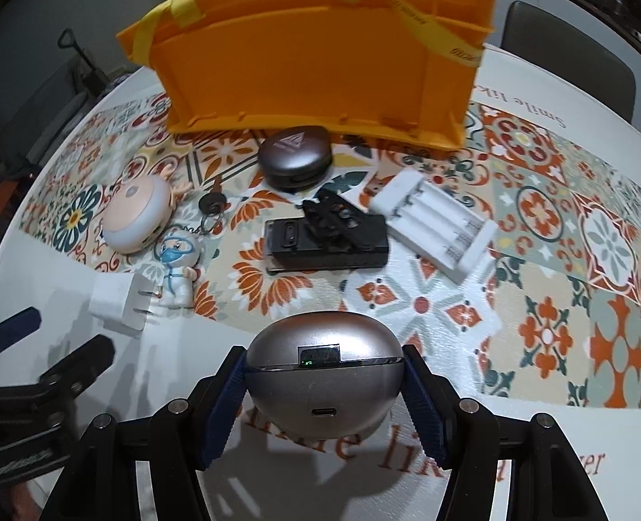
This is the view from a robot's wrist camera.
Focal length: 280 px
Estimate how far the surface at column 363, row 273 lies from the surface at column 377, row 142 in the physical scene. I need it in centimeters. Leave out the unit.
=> 12.0
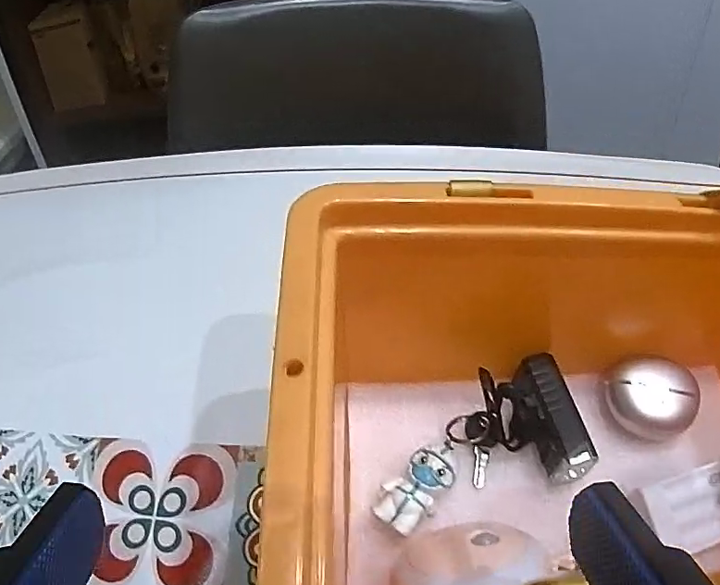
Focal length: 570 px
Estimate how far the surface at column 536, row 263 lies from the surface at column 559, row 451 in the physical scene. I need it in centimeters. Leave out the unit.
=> 10.0
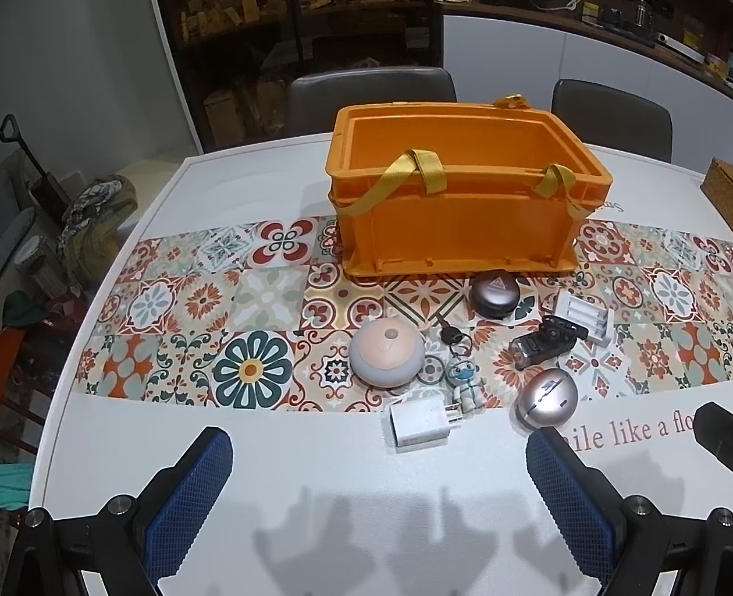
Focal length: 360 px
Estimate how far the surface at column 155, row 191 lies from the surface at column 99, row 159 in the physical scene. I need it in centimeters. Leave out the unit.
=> 70.7
